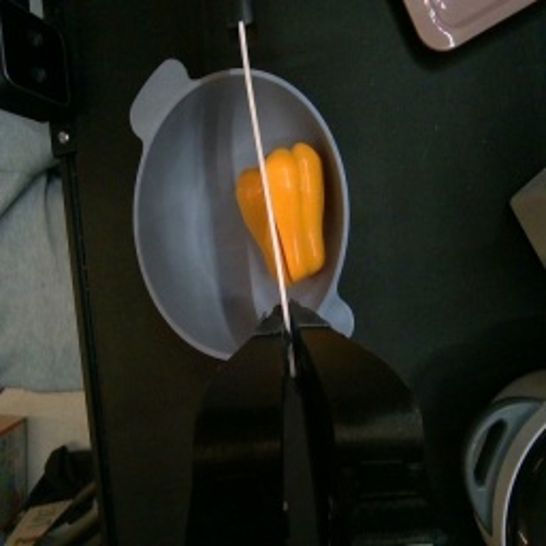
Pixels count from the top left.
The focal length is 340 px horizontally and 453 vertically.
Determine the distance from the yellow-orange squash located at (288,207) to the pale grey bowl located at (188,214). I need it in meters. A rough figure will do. Straight line: 0.07 meters.
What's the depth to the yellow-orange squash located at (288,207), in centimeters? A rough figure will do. 17 centimeters from the camera.
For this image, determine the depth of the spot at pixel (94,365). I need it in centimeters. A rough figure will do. About 25 centimeters from the camera.
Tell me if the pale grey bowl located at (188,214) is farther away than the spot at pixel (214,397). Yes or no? yes
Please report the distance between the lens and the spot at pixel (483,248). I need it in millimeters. Looks like 204 millimeters.
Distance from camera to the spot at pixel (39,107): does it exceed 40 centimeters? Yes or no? no
